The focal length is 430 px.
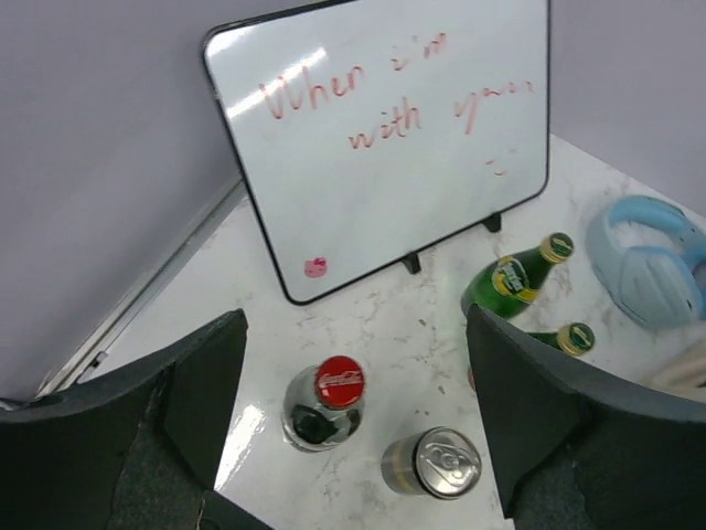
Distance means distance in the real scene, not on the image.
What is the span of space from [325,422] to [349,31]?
0.359m

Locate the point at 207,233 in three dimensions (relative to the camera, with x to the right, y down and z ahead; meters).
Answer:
(-0.198, -0.043, 0.564)

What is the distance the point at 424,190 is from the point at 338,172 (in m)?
0.121

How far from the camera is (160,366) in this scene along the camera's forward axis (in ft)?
0.309

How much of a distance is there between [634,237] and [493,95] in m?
0.337

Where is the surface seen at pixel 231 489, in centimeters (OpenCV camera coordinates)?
(-13.3, 23.1, 44.4)

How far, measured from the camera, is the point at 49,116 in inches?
12.77

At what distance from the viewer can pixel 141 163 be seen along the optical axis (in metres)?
0.447

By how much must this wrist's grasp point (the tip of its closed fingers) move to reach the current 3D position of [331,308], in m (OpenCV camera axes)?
(-0.033, 0.033, 0.391)

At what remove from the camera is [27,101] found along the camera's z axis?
0.303m

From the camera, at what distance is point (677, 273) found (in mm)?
533

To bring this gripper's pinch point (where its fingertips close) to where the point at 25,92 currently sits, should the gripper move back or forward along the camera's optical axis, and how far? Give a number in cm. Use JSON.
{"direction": "forward", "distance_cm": 15.0}

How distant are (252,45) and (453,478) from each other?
16.06 inches

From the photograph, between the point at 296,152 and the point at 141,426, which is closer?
the point at 141,426

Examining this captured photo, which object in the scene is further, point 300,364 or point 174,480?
point 300,364

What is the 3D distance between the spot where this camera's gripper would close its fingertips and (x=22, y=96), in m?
0.310

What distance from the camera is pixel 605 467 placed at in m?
0.065

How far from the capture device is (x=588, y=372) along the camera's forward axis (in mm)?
90

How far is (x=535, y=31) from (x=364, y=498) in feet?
1.896

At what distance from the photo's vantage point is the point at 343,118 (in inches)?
17.74

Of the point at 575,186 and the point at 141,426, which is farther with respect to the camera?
the point at 575,186

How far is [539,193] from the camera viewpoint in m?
0.634

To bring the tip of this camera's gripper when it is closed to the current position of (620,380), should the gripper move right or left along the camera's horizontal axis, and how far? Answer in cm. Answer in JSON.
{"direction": "right", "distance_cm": 5.4}

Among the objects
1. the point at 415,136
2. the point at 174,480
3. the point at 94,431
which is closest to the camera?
the point at 94,431

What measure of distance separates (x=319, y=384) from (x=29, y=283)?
33.8 centimetres

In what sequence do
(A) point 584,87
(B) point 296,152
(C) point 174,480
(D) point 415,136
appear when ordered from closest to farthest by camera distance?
1. (C) point 174,480
2. (B) point 296,152
3. (D) point 415,136
4. (A) point 584,87

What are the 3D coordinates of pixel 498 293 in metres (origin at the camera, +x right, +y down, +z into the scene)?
(0.153, 0.029, 0.477)
